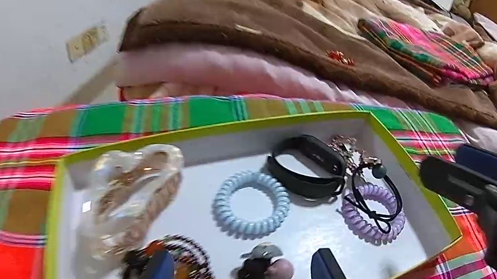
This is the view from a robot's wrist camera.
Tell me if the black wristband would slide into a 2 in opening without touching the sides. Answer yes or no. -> no
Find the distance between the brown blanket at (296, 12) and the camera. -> ~21.0 in
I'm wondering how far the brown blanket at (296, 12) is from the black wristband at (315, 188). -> ~18.9 in
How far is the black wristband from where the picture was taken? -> ~8.5 in
